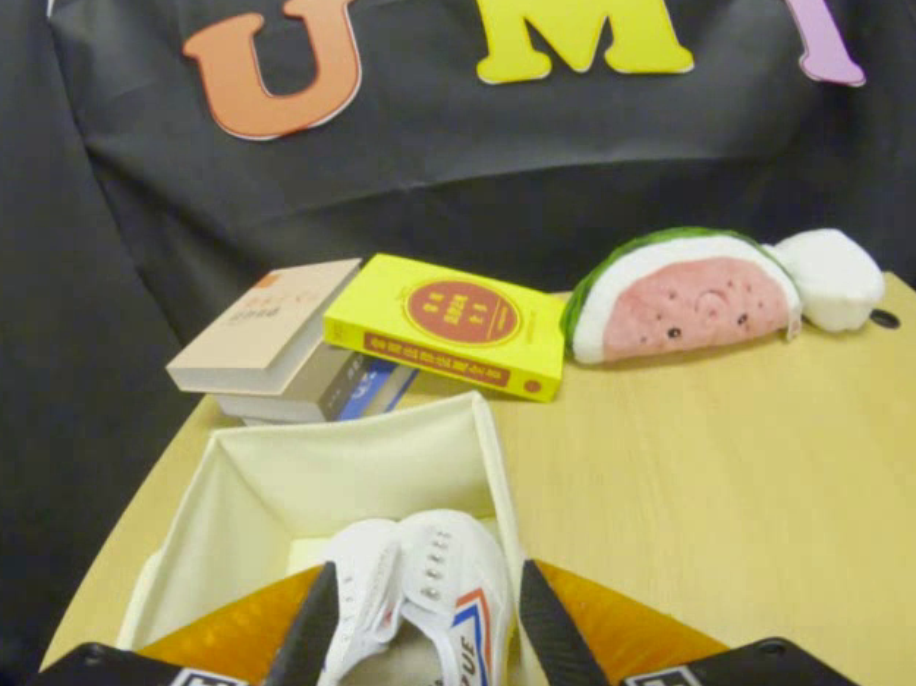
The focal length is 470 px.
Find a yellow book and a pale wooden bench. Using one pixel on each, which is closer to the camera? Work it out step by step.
Yellow book: at (447, 324), depth ≈ 49.3 cm
Pale wooden bench: at (806, 488), depth ≈ 29.7 cm
Compare the depths: 29.7 < 49.3
Answer: pale wooden bench
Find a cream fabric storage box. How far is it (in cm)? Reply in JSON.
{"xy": [308, 488], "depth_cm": 31.8}
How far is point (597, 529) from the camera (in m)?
0.333
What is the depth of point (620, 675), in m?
0.074
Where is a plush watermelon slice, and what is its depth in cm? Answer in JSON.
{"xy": [689, 298], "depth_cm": 44.6}
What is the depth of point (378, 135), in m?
0.670
